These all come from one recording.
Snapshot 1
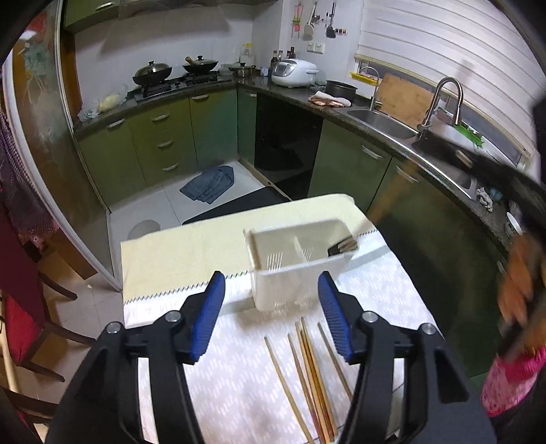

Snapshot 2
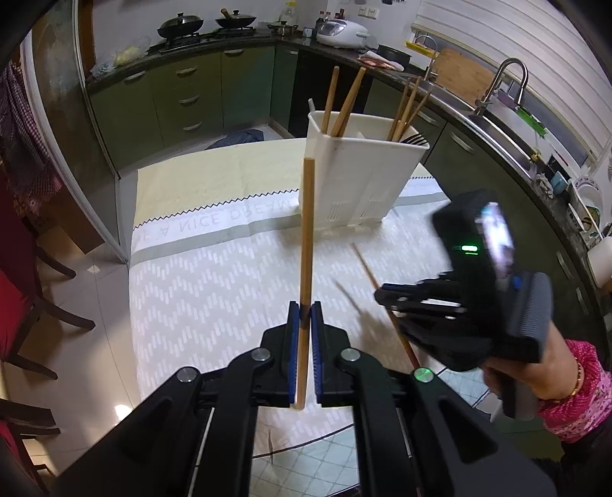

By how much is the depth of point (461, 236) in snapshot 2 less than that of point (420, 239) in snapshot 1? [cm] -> 64.0 centimetres
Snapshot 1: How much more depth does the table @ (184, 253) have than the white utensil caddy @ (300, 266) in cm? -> 18.3 centimetres
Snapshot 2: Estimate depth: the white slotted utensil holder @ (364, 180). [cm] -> 26.7 centimetres
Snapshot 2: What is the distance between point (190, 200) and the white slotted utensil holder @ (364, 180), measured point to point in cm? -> 26.9 centimetres
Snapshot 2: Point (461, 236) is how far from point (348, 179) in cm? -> 16.8 centimetres
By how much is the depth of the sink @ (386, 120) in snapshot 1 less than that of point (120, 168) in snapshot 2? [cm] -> 25.7 centimetres
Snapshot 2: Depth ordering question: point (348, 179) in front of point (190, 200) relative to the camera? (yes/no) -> yes
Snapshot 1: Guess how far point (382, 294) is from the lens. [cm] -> 38.2 centimetres
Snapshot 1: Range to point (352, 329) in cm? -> 6.7 centimetres
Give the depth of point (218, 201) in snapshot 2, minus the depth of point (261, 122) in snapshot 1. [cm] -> -102.4 centimetres
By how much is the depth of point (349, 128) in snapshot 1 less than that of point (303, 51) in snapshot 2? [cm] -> 18.6 centimetres
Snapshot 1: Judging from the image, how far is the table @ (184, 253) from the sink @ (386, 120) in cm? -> 123.0 centimetres
